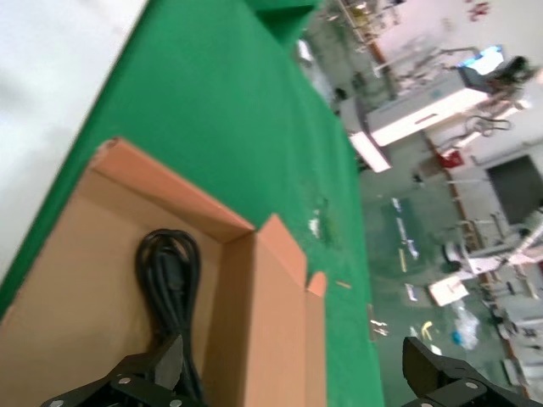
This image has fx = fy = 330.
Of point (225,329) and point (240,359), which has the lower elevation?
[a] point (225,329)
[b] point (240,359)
[a]
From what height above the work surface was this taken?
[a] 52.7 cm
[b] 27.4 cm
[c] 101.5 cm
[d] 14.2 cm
[b]
